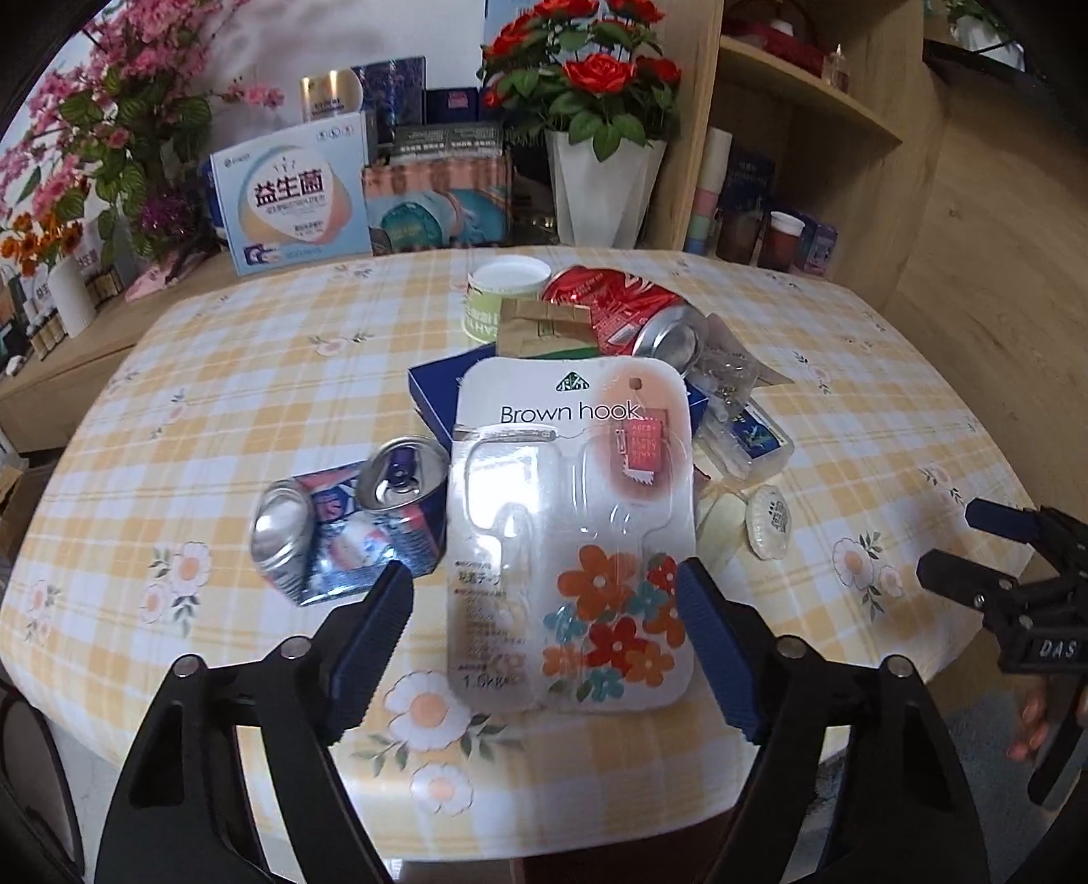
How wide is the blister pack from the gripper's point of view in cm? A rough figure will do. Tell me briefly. roughly 11 cm
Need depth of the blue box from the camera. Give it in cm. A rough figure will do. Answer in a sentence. I'd estimate 24 cm.
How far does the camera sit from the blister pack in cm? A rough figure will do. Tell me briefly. About 18 cm from the camera.
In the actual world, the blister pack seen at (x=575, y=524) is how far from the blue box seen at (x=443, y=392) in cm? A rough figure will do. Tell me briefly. Close to 11 cm.
